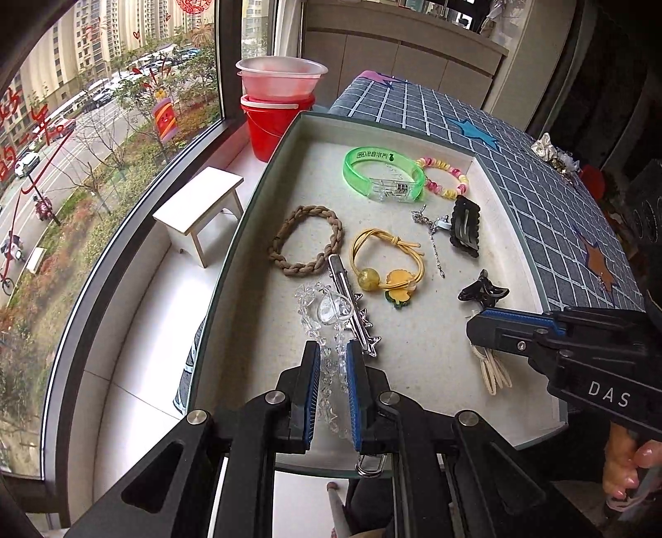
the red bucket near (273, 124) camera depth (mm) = 902
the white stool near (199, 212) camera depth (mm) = 651
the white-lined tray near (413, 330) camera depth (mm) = 147
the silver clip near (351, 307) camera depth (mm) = 143
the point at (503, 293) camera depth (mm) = 148
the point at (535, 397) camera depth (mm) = 130
